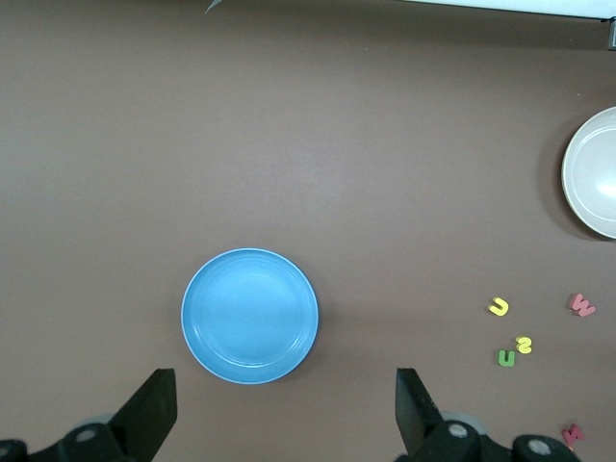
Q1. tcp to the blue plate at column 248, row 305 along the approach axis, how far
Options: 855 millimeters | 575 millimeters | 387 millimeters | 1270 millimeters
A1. 387 millimeters

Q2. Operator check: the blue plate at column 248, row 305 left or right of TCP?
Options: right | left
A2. left

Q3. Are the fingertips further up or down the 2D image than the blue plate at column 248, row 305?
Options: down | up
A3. down

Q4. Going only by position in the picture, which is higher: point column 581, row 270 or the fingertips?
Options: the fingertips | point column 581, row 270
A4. point column 581, row 270

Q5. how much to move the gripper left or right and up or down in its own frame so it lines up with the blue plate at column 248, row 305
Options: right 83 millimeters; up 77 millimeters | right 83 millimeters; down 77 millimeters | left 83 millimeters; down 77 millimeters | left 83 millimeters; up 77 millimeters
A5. left 83 millimeters; down 77 millimeters

